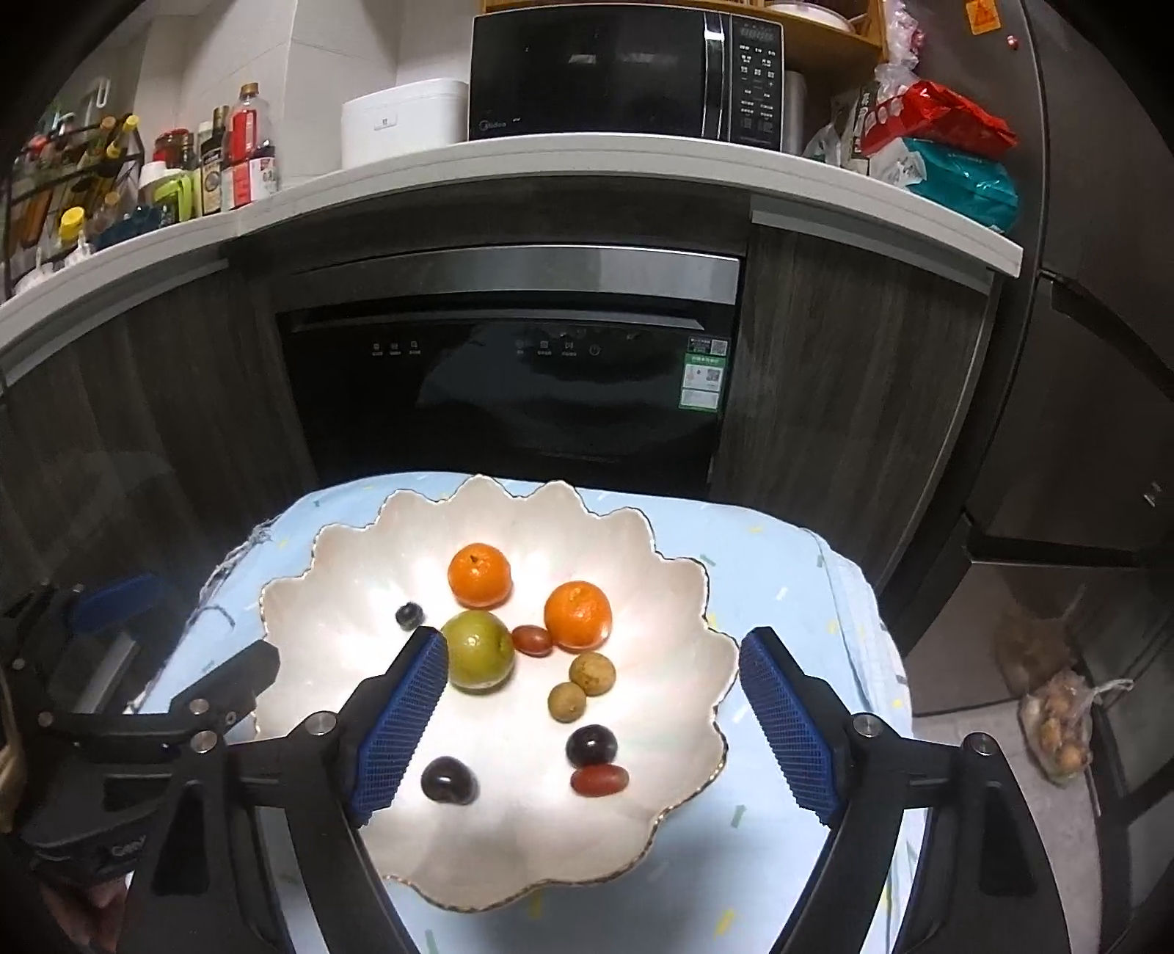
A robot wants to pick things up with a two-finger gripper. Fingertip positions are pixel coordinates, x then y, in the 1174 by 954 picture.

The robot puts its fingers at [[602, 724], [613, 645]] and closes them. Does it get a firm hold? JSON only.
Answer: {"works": false, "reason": "blocked"}

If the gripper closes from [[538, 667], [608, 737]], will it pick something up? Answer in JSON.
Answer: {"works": false, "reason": "blocked"}

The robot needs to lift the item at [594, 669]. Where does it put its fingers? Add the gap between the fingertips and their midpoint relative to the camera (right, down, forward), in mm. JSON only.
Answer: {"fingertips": [[552, 669], [609, 715]], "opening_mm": 47, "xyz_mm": [-9, 112, 256]}

